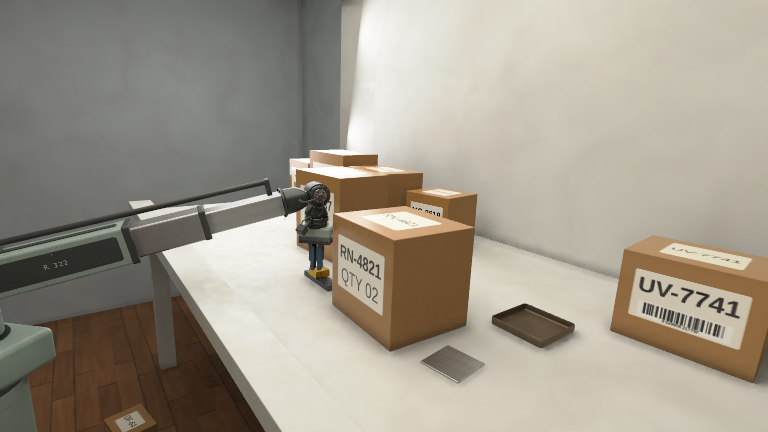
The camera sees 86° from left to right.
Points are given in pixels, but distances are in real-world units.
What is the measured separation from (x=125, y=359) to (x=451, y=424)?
2.340 m

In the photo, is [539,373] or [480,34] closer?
[539,373]

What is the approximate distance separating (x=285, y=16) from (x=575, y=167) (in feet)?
8.835

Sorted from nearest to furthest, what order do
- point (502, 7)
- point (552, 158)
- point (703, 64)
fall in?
point (703, 64)
point (552, 158)
point (502, 7)

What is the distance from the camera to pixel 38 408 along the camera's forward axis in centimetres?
194.1

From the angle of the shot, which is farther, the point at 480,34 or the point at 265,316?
the point at 480,34

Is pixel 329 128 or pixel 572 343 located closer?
pixel 572 343

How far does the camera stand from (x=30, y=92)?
2451 millimetres

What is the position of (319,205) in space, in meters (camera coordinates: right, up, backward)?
(-0.184, 0.030, -1.173)

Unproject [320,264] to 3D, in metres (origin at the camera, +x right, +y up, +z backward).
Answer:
(-0.190, -0.145, -1.227)

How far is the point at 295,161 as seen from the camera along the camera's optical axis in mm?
2512

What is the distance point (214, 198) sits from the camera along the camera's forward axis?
3.211 meters

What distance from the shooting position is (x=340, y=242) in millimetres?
1061

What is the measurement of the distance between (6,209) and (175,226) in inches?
90.88

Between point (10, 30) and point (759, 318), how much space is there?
3.504m

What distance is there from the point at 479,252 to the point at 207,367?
167.5 centimetres

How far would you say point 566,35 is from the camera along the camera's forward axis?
1.475m

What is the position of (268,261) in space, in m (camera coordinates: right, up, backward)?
(-0.411, -0.162, -1.463)

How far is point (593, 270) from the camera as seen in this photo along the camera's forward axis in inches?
58.52

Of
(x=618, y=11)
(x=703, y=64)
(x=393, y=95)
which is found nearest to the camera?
(x=703, y=64)

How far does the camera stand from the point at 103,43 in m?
2.610

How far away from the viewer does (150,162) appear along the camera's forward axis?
2900 millimetres

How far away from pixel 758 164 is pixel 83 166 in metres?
3.357
